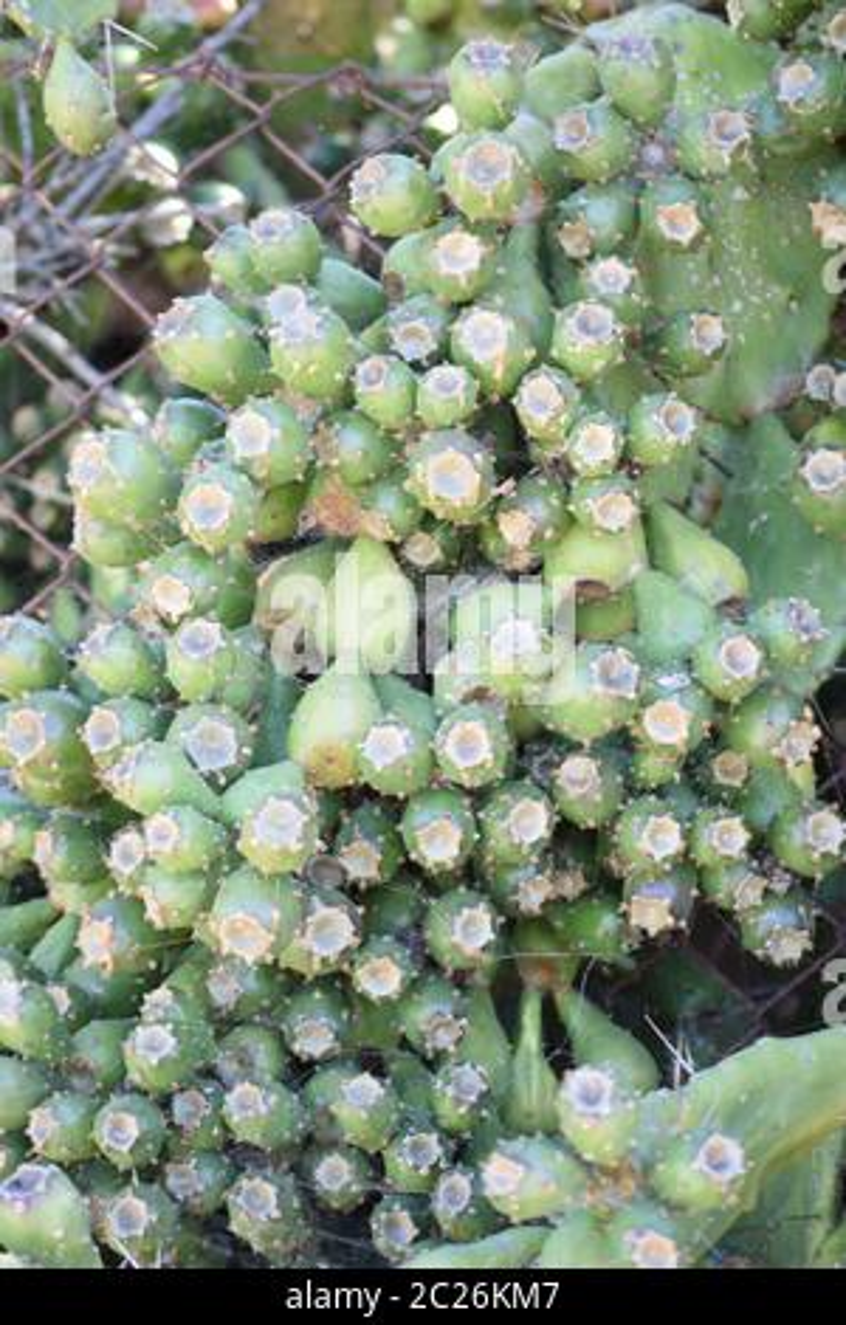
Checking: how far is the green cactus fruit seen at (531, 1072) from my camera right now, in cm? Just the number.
146.1
